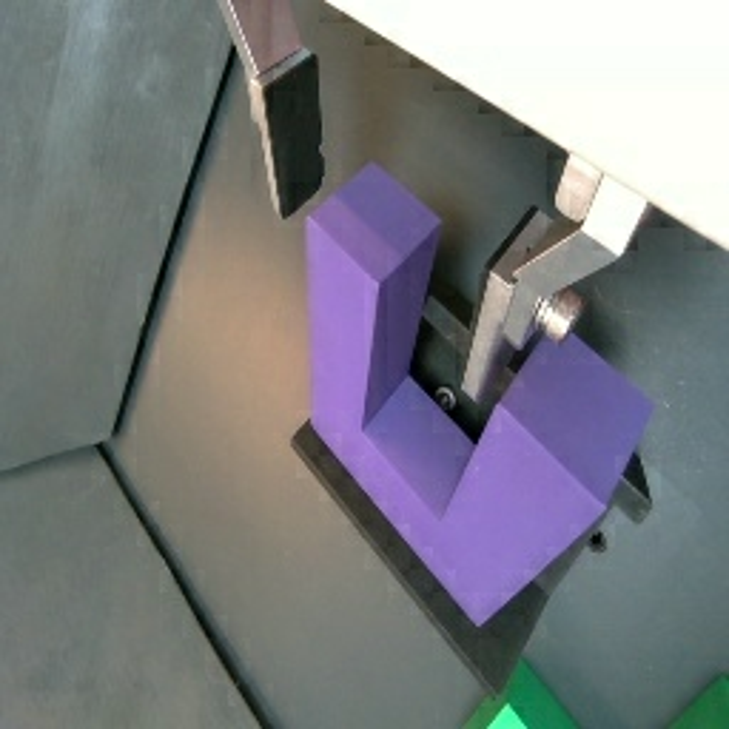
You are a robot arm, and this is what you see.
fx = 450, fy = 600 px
Point 266,240 is it farther from camera than point 627,673?
Answer: Yes.
Distance from camera to point 263,206: does it exceed 0.41 m?
Answer: No.
If you measured straight from point 474,300 to point 35,488 with a ruler, what would you get?
Answer: 0.34 m.
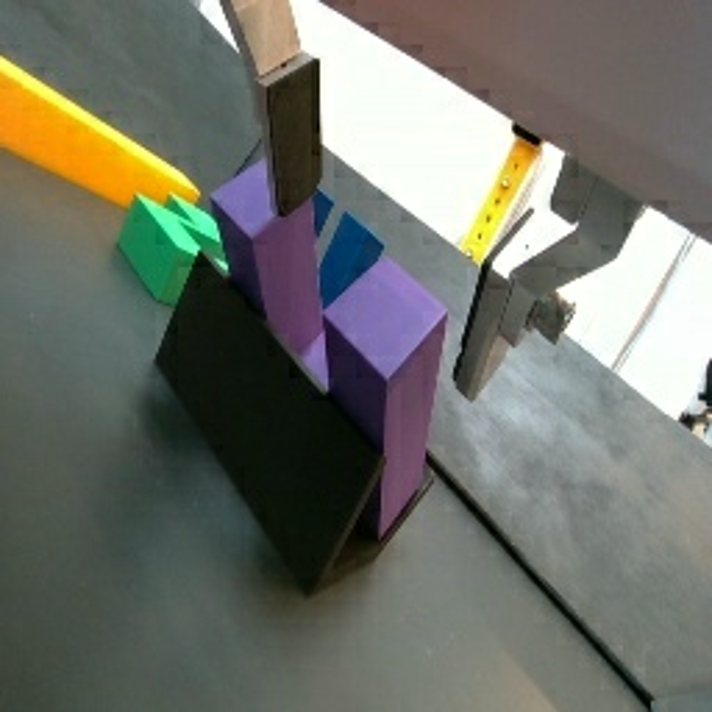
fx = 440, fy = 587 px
Point 454,591 is it farther from camera than point 616,543?
Answer: No.
Distance from camera to point 207,115: does it exceed 0.7 m?
Answer: No.
If you measured straight from point 454,591 to point 207,115 with a ruler, what would you get?
Answer: 0.50 m.
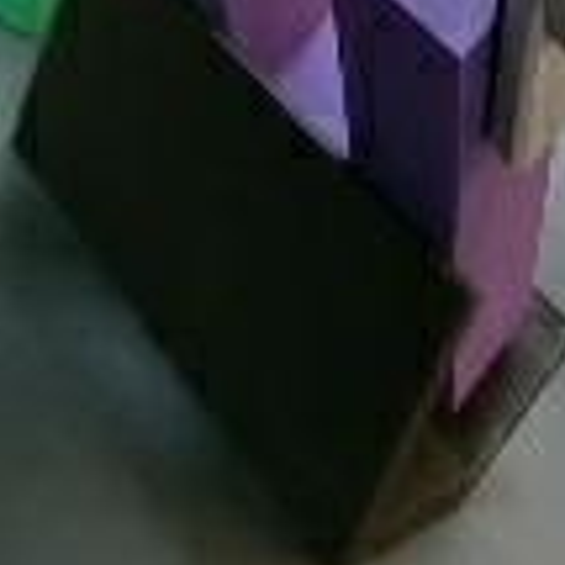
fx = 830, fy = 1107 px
Point 493,393 is it farther from camera than point 245,419?
Answer: Yes.
Distance from camera to point 7,335: does it exceed 0.3 m?
Answer: No.
If you measured straight from point 102,44 to point 271,393 with a ruler, what would you get?
Answer: 0.08 m.
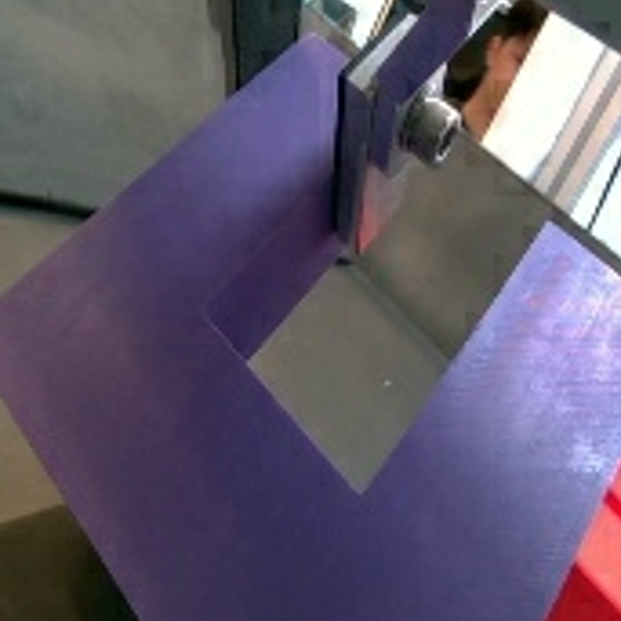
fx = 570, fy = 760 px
Point 143,354 is it farther from camera than point 419,245?
Answer: No.
Distance from camera to point 197,212: does it exceed 0.06 m?
Answer: Yes.
If you measured straight from point 143,354 to point 197,216 with a ruler, what would you get?
Answer: 0.03 m.
